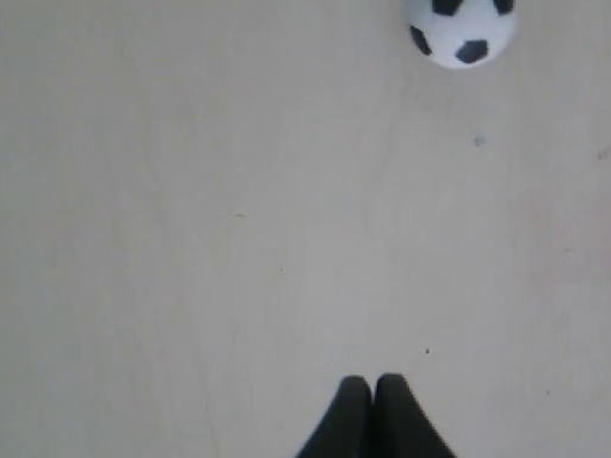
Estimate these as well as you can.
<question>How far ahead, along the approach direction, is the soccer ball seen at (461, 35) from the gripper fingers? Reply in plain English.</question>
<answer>90 millimeters forward.</answer>
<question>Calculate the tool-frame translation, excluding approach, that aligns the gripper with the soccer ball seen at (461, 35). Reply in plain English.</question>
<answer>It's 26 millimeters right and 74 millimeters up.</answer>
